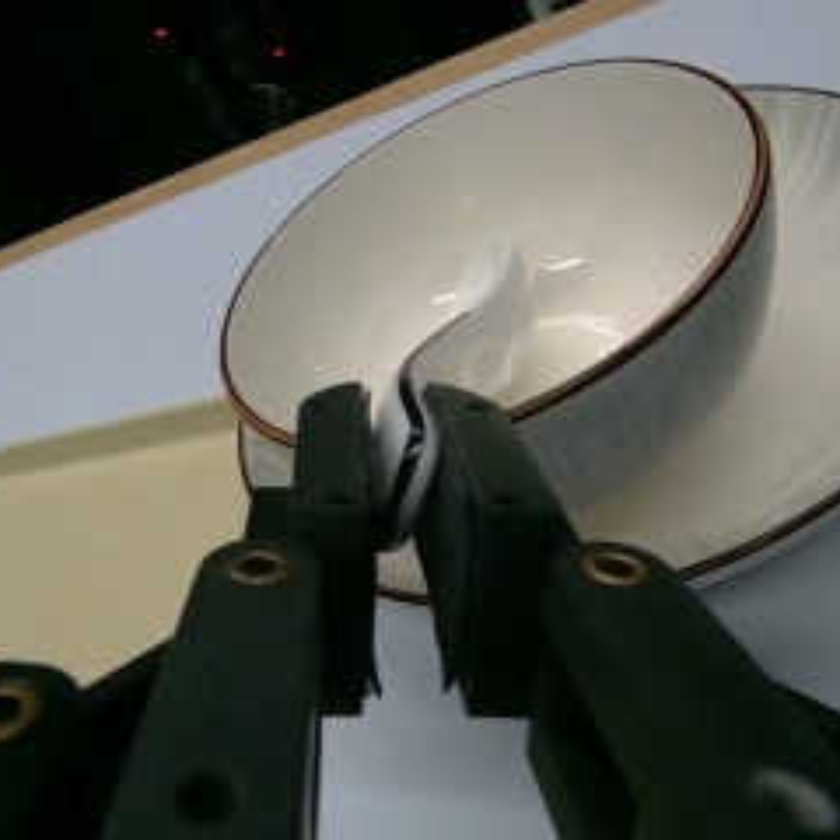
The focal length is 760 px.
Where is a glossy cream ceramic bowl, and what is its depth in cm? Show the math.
Position in the image: (600, 162)
Edges: (260, 255), (769, 300)
Size in pixels = sqrt((769 - 260)**2 + (300 - 255)**2) = 511 px
Physical size ~ 11.2 cm
Distance from the camera = focal length * physical size / size in pixels = 760 * 11.2 / 511 = 16.7 cm
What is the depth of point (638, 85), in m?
0.164
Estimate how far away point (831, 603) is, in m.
0.146
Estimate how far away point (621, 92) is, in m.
0.168
